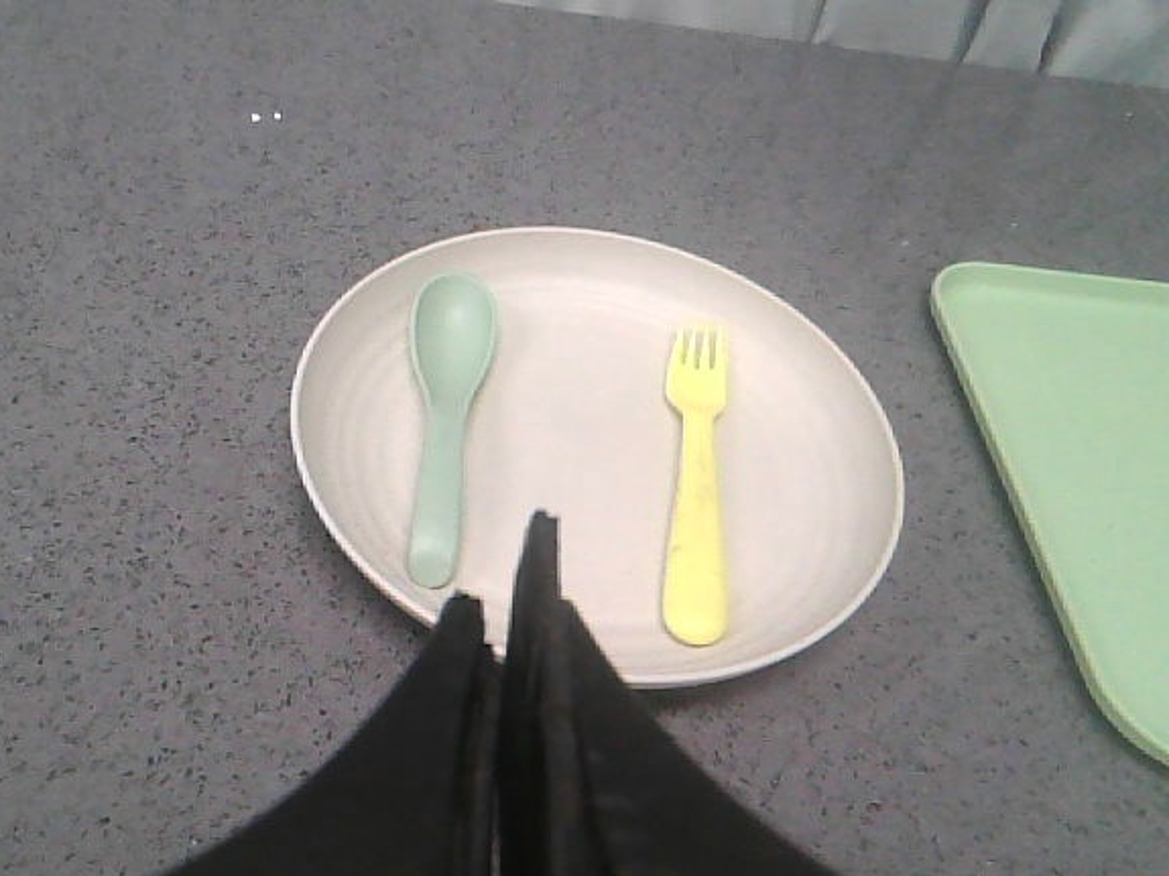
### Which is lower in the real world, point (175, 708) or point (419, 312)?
point (175, 708)

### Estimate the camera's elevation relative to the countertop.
28.6 cm

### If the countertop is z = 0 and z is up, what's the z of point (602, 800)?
21.4 cm

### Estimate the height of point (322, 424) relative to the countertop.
1.9 cm

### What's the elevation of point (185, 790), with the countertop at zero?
0.0 cm

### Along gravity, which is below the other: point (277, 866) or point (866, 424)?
point (866, 424)

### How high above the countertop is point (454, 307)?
2.1 cm

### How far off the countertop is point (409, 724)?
20.4 cm

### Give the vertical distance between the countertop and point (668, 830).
21.7 cm

